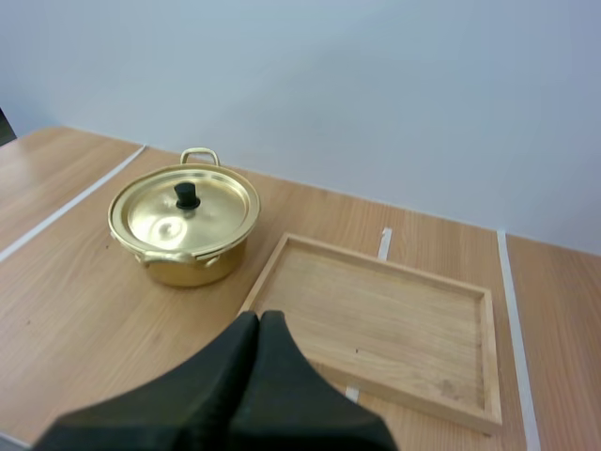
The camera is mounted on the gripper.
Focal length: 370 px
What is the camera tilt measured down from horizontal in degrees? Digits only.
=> 41
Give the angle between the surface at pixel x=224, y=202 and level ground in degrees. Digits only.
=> 11
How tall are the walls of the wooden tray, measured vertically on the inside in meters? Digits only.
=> 0.015
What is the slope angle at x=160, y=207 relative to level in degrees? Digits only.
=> 10
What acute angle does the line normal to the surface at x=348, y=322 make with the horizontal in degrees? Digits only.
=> 90
